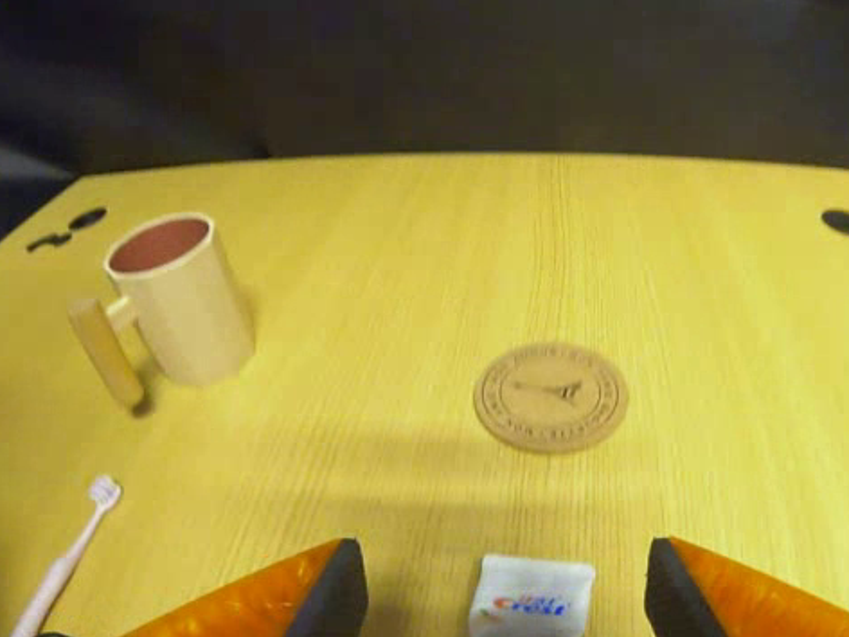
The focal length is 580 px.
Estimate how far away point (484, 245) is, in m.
0.489
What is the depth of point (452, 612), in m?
0.220
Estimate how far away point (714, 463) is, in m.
0.295
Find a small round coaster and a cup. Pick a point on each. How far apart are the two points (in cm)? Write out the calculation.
Small round coaster: at (549, 394), depth ≈ 34.8 cm
Cup: at (214, 335), depth ≈ 32.9 cm
Gap in the image plane ≈ 21.2 cm
Depth gap = 34.8 - 32.9 = 1.9 cm
Total distance = sqrt(gap in the image plane^2 + depth gap^2) = sqrt(21.2^2 + 1.9^2) = 21.3 cm
